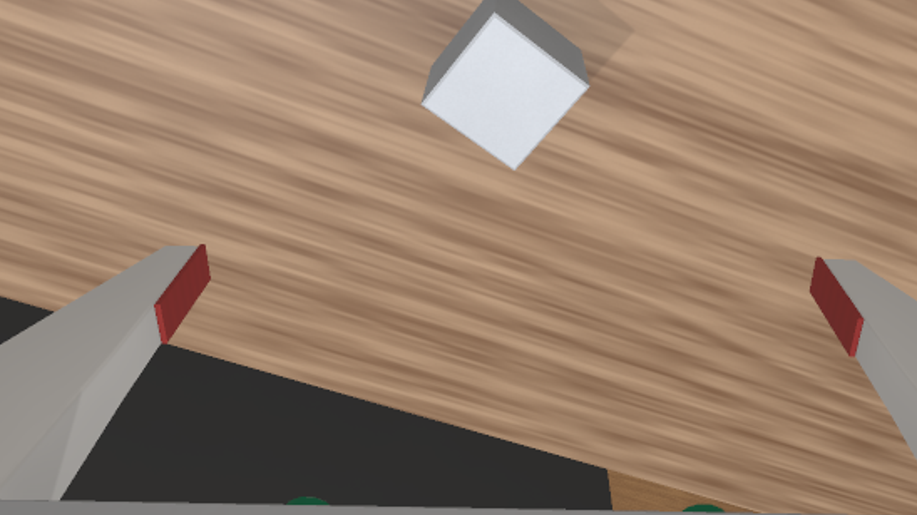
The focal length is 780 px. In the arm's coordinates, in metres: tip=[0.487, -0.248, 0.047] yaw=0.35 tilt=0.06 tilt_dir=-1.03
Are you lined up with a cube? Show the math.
Cube: at (506, 79)
Spot straight below the gripper: (512, 75)
Error right in the picture ≈ -0.003 m
Error up in the picture ≈ -0.001 m
Picture right, in the arm's axes = (cos(yaw), sin(yaw)) = (cos(0.35), sin(0.35)) = (0.939, 0.343)
Picture up, in the arm's axes = (-sin(yaw), cos(yaw)) = (-0.343, 0.939)
Move = error right * picture right + error up * picture up = -0.003 * (0.939, 0.343) + (-0.001) * (-0.343, 0.939) = (-0.002, -0.002) m
Target = tip + move = (0.487, -0.248) + (-0.002, -0.002) = (0.485, -0.250) m
Length of the move = sqrt((-0.002)^2 + (-0.002)^2) = 0.003 m
Lined up (within 0.02 m)? 0.003 < 0.02, so yes
